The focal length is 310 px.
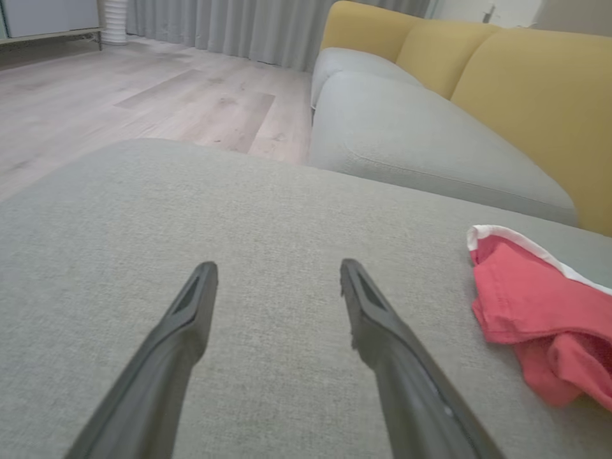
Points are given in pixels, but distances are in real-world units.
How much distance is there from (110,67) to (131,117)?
1.032 metres

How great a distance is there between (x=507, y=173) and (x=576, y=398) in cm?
59.9

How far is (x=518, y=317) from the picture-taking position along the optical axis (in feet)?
0.735

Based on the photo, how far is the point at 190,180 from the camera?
342mm

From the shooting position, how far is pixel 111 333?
0.581ft

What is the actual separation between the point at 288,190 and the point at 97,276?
8.51 inches

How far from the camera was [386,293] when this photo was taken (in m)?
0.253

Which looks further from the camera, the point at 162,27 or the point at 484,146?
the point at 162,27

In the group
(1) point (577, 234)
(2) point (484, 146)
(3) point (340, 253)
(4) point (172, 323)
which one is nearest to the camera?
(4) point (172, 323)

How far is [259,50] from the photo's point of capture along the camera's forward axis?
3.404 meters

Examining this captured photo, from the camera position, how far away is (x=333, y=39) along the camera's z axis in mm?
2633

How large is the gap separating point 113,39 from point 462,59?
9.390 feet

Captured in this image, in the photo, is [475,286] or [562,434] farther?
[475,286]

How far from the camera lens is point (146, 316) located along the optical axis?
191 mm

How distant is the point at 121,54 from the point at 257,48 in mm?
1469

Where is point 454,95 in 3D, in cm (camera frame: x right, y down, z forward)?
(70.1, -63.4, 156.0)

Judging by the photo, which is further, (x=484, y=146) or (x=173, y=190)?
(x=484, y=146)

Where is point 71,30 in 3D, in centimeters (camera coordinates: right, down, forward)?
(-163.2, -140.2, 202.7)

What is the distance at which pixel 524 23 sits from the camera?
167.4 centimetres

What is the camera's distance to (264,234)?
0.923ft

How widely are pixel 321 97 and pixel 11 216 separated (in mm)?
1371

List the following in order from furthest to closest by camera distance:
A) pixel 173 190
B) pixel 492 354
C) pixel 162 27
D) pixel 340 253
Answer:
pixel 162 27
pixel 173 190
pixel 340 253
pixel 492 354

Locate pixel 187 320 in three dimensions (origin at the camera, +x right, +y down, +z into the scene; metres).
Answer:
(-0.030, 0.023, 0.076)
